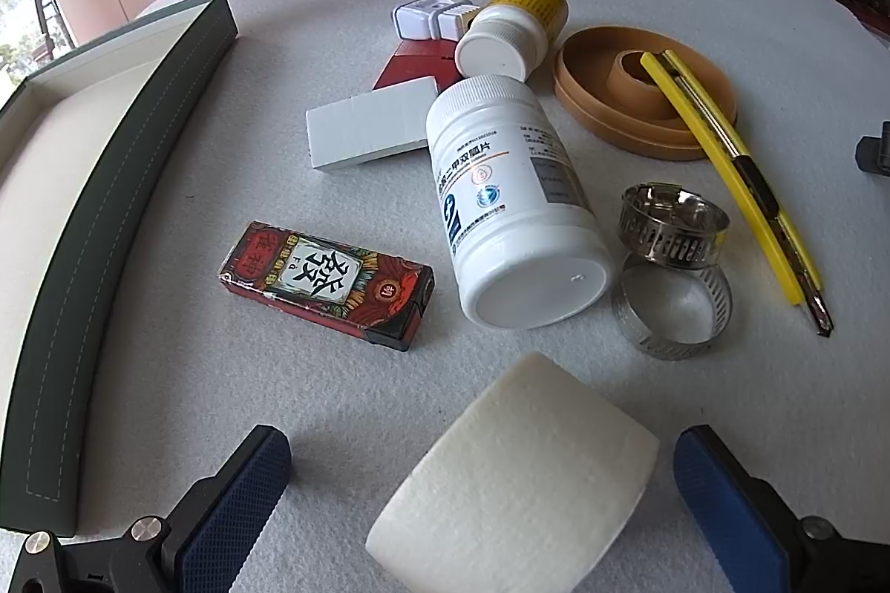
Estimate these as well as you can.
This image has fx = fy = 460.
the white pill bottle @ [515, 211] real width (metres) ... 0.036
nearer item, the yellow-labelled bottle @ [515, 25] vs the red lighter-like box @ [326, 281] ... red lighter-like box
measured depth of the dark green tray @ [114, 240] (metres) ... 0.130
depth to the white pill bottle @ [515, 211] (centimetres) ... 9.9
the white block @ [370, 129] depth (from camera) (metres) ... 0.145
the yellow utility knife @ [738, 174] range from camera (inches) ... 5.4
